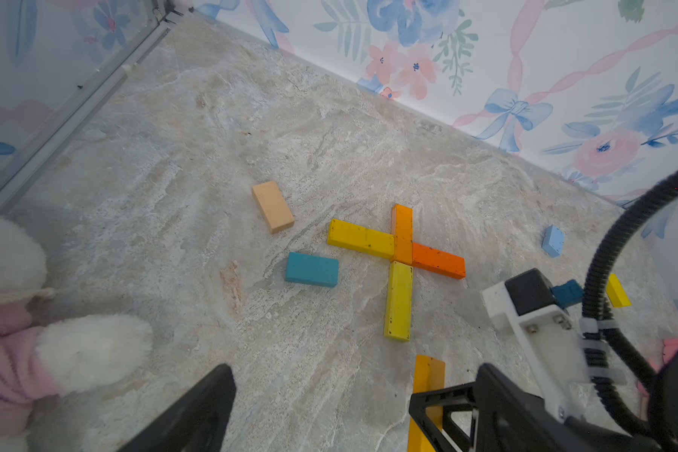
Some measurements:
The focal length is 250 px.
Input: Which of the teal block at (x=315, y=270) or the orange block at (x=430, y=259) would come nearer the other if slid rightward in the camera's view?
Output: the teal block
Input: If a spotlight sweeping sideways lit the teal block at (x=315, y=270) first and then the orange block at (x=430, y=259), which way was it moving, right or left?
Output: right
